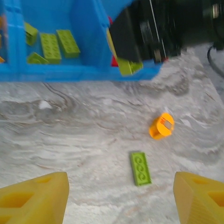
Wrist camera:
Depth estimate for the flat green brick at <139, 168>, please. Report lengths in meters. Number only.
0.365

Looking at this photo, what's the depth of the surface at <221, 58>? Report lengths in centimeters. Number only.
68.9

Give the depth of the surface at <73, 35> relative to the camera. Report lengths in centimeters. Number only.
44.5

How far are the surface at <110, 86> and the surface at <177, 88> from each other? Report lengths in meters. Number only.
0.227

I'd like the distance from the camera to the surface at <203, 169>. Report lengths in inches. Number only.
17.8

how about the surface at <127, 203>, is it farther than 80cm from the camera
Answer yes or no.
No.

